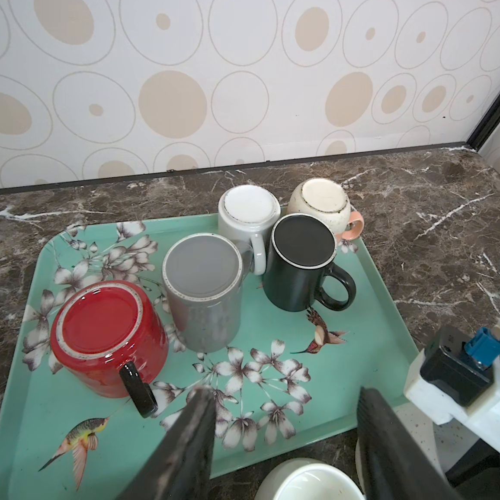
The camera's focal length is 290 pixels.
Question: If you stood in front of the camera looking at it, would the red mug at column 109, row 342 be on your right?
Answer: yes

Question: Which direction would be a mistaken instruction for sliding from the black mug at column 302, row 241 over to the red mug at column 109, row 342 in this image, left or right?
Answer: right

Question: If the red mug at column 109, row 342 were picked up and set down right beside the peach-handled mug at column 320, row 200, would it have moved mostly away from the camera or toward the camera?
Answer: away from the camera

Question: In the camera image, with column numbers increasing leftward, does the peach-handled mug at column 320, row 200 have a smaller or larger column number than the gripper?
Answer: smaller

